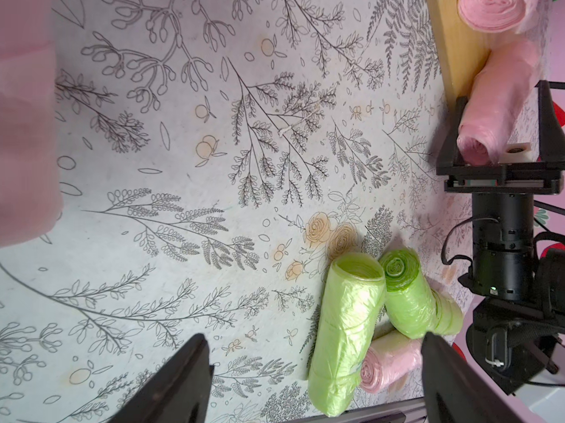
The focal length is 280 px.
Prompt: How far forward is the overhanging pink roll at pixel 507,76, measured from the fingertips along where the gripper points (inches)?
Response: 9.9 inches

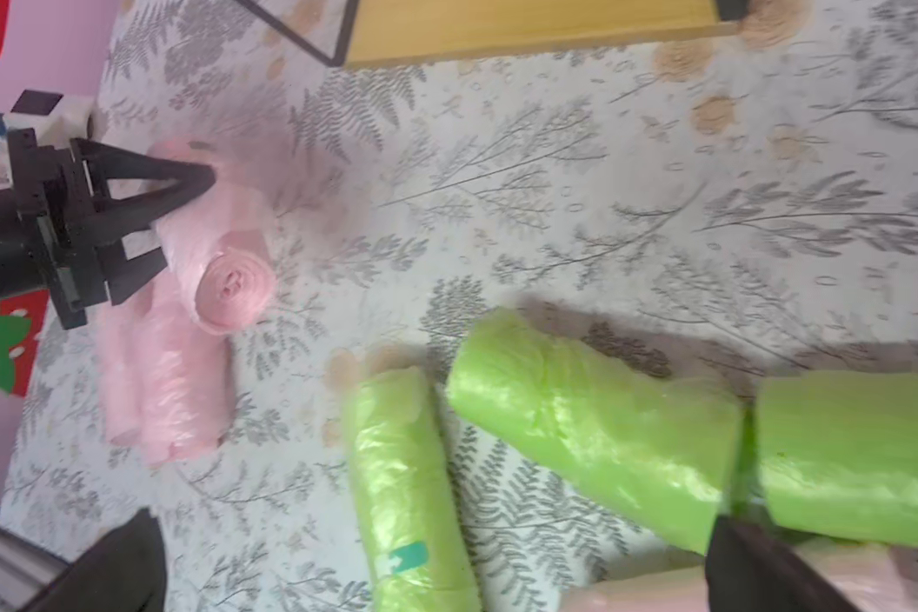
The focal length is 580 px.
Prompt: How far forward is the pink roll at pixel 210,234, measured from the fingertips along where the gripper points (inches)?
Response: 9.2 inches

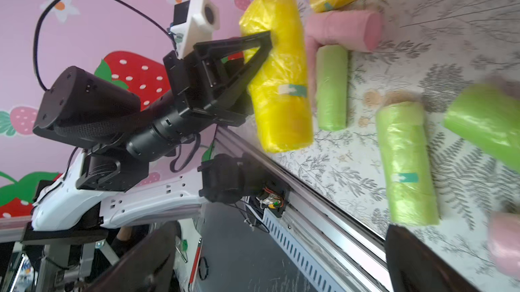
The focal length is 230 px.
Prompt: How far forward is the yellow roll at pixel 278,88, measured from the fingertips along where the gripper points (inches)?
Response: 4.9 inches

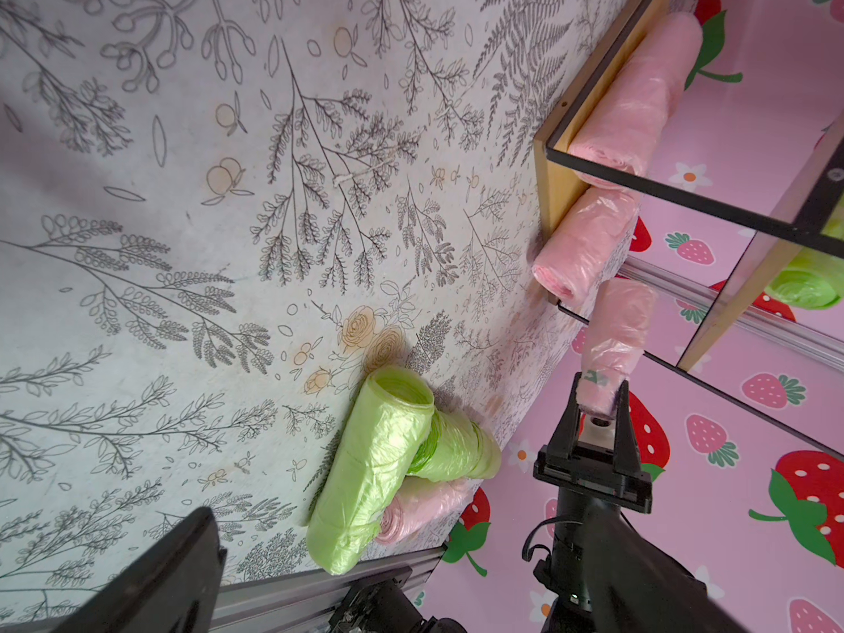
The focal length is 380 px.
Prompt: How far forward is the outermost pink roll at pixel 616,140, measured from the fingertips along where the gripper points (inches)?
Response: 10.3 inches

